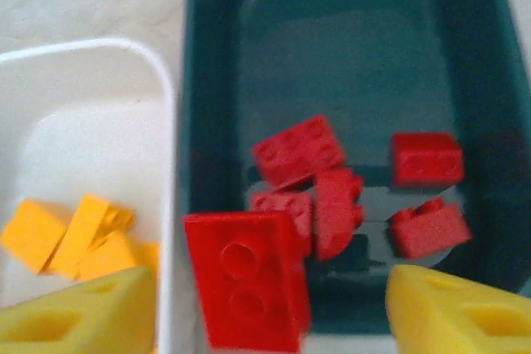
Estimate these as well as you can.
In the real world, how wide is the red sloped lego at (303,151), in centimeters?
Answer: 3.4
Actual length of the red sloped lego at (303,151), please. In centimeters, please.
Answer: 4.9
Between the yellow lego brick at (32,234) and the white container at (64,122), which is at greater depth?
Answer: white container
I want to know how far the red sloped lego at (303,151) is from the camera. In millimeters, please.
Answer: 229
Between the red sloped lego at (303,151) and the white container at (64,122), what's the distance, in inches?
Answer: 7.4
